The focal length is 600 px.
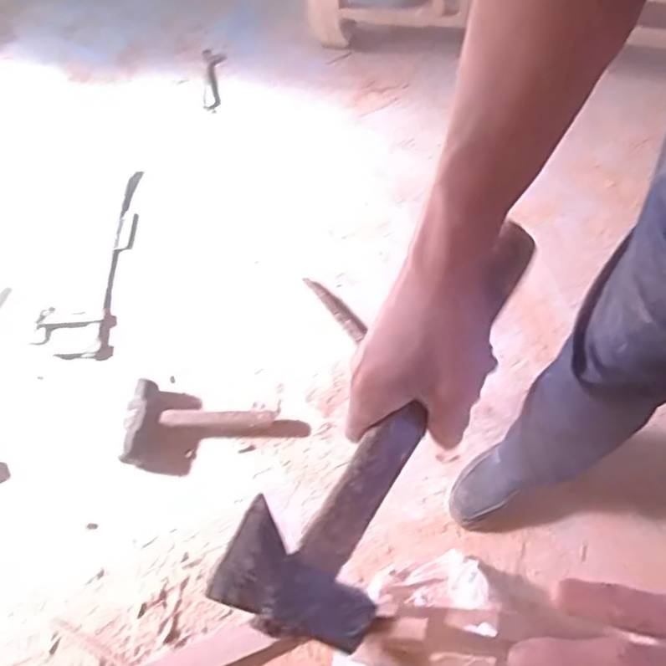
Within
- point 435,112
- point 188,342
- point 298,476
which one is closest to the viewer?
point 298,476

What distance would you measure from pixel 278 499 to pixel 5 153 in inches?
45.67

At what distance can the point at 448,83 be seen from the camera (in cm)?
175.0

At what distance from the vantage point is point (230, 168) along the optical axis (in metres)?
1.633

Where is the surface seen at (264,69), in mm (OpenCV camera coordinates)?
(-206, -799, 1816)

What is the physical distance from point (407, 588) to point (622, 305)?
628 mm

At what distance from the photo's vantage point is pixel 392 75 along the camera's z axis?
1775 mm

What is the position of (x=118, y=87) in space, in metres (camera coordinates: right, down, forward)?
(-0.621, -0.711, 1.735)

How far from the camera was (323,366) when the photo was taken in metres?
1.272

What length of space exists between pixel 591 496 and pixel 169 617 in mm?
784

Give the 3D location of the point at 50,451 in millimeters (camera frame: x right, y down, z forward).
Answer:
(-567, 238, 1203)

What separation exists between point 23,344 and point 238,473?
570 mm

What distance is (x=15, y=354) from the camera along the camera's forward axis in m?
1.294

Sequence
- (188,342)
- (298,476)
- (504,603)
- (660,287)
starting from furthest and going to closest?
(188,342) → (298,476) → (504,603) → (660,287)

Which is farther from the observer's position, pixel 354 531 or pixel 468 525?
pixel 468 525

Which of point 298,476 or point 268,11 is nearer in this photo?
point 298,476

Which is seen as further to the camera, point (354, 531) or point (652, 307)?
point (652, 307)

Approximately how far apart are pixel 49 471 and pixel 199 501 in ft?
1.030

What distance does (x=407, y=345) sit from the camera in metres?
0.337

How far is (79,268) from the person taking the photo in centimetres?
139.7

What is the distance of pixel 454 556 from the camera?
105.2 centimetres

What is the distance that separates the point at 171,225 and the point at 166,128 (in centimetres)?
35.5

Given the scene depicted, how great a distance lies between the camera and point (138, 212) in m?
1.514
